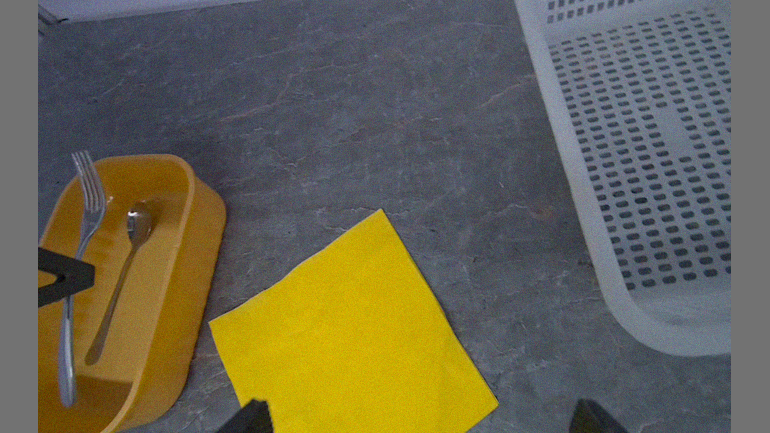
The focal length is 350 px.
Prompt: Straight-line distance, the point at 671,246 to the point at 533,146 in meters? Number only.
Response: 0.145

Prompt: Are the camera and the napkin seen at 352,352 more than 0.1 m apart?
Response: yes

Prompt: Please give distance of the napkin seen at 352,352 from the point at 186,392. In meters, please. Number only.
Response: 0.170

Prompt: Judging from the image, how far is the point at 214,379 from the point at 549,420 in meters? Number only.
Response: 0.303

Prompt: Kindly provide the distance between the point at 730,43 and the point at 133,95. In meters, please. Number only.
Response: 0.727

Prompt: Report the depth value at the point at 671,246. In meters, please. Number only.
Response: 0.272

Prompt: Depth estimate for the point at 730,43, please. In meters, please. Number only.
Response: 0.314

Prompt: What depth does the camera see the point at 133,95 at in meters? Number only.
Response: 0.541

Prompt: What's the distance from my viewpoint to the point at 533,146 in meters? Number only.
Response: 0.342

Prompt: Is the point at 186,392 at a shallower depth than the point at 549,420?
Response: no

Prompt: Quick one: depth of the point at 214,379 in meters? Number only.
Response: 0.355

